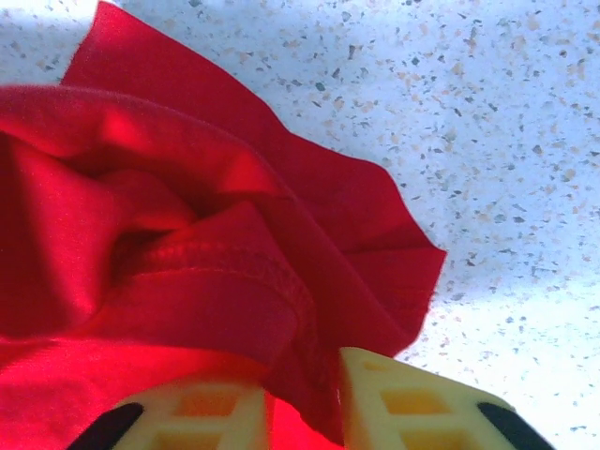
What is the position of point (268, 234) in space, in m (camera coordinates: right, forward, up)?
(-0.008, 0.095, -0.002)

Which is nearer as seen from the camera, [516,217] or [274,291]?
[274,291]

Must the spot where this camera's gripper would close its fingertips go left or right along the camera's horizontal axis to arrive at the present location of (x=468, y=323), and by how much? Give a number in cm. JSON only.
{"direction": "right", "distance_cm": 5.8}

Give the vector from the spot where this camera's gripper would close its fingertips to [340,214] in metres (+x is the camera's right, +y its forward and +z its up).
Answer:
(0.012, 0.029, 0.039)

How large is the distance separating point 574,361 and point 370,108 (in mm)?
116

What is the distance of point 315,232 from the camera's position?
11.0 cm

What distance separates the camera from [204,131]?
95 mm

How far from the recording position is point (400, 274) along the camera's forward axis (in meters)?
0.125

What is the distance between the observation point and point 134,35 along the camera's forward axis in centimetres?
12.0

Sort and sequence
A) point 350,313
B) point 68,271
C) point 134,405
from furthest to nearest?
point 350,313 > point 68,271 > point 134,405

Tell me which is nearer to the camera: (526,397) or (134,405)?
(134,405)

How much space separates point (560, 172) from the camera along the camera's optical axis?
0.125 meters

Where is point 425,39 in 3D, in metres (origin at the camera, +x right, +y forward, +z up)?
(0.041, 0.122, 0.063)

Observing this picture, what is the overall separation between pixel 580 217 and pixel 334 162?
0.088m

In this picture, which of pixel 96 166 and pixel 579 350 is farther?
pixel 579 350

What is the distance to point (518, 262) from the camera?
0.127 metres

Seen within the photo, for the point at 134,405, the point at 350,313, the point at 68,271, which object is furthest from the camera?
the point at 350,313

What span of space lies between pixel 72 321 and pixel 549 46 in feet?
0.537

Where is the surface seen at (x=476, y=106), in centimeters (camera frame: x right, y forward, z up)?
(5.9, 12.3, 4.1)

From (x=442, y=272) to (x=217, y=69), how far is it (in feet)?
0.336

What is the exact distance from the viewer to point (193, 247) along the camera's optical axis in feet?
0.273

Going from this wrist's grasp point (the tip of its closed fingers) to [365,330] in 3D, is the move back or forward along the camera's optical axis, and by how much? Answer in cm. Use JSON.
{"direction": "forward", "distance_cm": 2.7}

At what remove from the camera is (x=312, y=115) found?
124mm

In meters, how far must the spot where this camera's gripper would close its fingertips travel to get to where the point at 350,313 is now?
0.029

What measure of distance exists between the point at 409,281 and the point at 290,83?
0.257 ft

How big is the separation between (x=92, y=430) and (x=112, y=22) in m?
0.122

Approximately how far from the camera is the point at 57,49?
0.124 m
